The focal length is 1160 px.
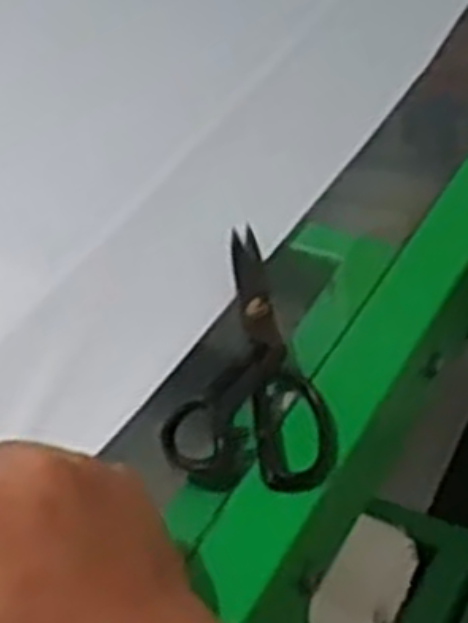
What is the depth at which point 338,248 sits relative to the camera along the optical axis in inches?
26.78

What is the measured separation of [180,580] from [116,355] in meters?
0.181

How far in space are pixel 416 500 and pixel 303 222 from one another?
0.515m

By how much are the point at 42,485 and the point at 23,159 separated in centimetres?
39.5

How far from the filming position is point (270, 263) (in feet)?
2.187

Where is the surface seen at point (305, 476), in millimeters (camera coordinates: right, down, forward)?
(33, 77, 535)

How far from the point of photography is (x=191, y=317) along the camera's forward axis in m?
0.634

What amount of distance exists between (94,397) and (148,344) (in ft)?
0.166

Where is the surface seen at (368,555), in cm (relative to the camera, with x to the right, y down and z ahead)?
(10.1, 18.3, 85.9)

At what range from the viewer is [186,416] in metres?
0.575

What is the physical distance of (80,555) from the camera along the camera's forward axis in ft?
1.425

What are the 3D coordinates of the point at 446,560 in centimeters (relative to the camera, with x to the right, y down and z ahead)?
(16.9, 19.8, 91.1)

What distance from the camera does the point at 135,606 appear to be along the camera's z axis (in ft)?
1.408

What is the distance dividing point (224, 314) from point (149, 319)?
0.046 m

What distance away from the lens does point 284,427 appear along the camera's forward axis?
22.32 inches

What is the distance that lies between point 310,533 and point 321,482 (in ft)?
0.081

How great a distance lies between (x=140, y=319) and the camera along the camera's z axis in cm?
64.5

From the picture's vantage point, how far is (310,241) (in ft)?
2.249
